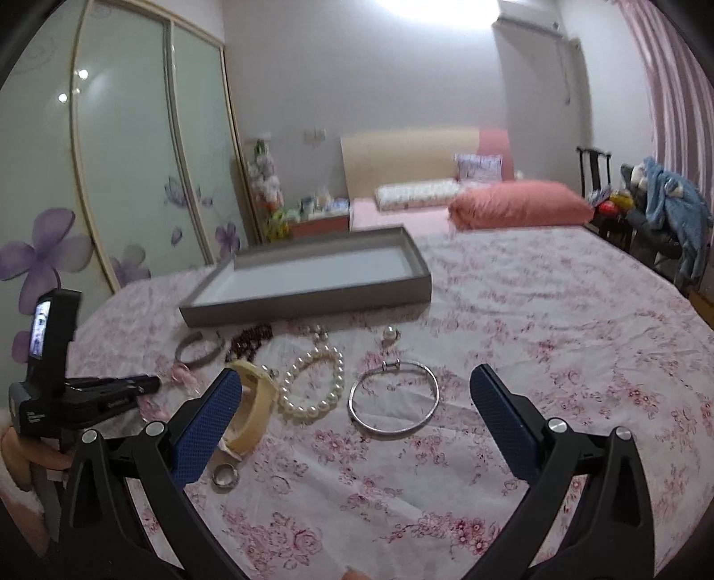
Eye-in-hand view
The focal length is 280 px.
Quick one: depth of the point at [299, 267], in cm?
~46.3 cm.
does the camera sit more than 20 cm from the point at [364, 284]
Yes.
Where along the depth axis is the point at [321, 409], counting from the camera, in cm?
~19.9 cm.
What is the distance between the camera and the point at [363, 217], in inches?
~71.1 in.
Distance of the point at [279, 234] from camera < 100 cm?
No.
